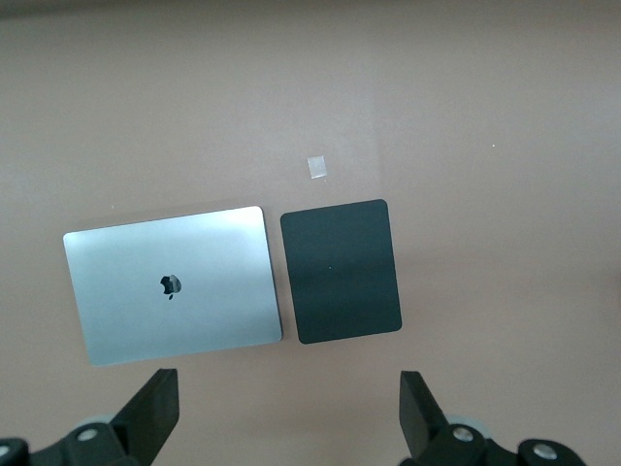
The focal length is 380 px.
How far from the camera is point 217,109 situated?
554 millimetres

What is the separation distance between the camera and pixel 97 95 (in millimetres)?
551

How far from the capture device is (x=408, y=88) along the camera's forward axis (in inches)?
21.73

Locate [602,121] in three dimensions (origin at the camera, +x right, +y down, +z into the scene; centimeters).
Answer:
(43.2, -17.3, 55.8)

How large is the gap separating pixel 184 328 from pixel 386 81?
0.481 metres

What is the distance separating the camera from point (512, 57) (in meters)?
0.548

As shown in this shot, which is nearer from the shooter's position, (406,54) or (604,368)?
(406,54)

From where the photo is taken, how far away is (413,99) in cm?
55.4

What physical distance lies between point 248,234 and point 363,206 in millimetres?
177

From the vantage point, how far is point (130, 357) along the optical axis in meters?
0.584

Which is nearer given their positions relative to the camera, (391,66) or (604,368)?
(391,66)

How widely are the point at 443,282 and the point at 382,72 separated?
33.1 centimetres

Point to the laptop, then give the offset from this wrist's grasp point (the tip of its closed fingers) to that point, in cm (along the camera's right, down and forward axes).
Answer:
(176, 283), offset (-19.8, 0.9, 40.5)

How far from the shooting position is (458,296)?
1.924 feet

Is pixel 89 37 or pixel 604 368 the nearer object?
pixel 89 37

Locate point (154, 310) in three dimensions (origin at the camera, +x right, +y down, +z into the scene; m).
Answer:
(-0.243, 0.112, 0.574)

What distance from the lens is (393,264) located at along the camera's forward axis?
0.580 meters

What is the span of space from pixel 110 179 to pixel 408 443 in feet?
1.877
